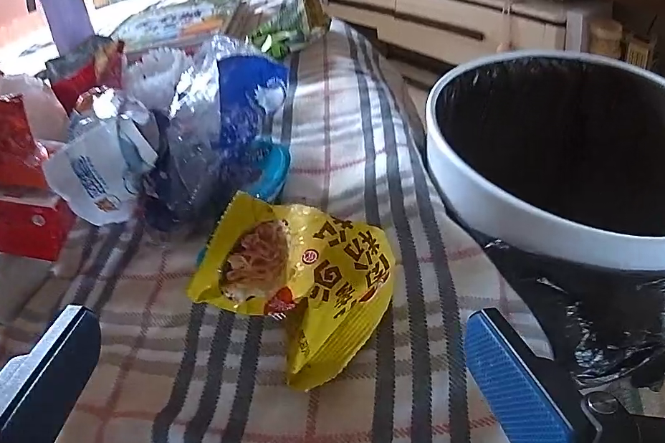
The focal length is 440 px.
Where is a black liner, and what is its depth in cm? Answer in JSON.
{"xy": [587, 164], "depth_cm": 27.6}
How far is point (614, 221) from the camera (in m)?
0.263
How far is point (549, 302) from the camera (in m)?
0.149
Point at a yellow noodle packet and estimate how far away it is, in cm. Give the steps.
Location: (307, 272)
Edges: (210, 239), (375, 329)
Span in pixels = √((375 - 210)² + (329 - 239)²) = 188 px
Real span ≈ 7.0 cm
Distance = focal length × real span / span in pixels = 440 × 7.0 / 188 = 16.4 cm
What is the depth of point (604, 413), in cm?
5.4
